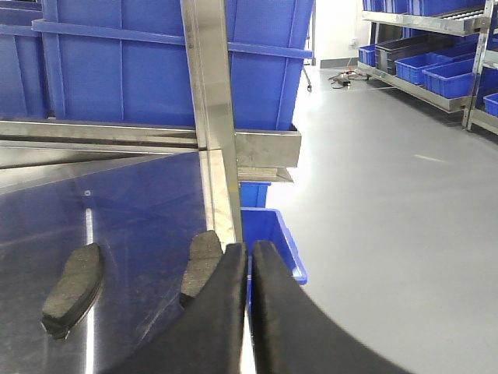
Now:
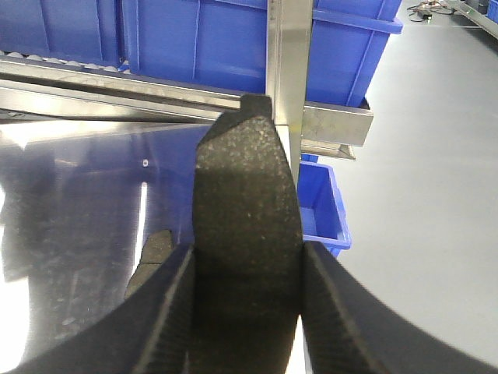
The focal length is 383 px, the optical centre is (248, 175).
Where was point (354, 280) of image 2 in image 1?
on the gripper
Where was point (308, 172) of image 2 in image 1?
[258, 218]
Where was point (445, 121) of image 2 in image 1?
[379, 166]
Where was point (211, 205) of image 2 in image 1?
moved
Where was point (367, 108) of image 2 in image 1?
[295, 130]
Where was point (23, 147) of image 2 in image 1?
out of view
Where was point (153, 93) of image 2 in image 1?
[81, 136]
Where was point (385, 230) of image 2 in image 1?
[343, 272]
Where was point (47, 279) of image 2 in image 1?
out of view
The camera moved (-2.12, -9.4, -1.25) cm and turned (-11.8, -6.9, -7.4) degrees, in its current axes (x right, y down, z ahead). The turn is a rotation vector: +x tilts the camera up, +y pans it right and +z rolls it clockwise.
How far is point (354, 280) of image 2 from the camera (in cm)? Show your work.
Same point in image 1: it moves with the camera, so can't triangulate
Depth ≈ 9.2 cm
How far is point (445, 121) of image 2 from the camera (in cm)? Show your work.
Same point in image 1: (379, 166)
Lens distortion: small
With the camera's turn undone = (379, 166) rotated by (11.8, 6.9, 7.4) degrees = (442, 105)
Disparity in y = 105 - 121 = -16 px
Pixels from centre = 105 - 175 = -70 px
Depth = (focal length * move down - pixels from centre * move ahead) / disparity = (383 * (-9.4) - (-70) * (-1.25)) / (-16) = (-3600.2 - 87.5) / (-16) = -3687.7 / (-16) = 230.5 cm
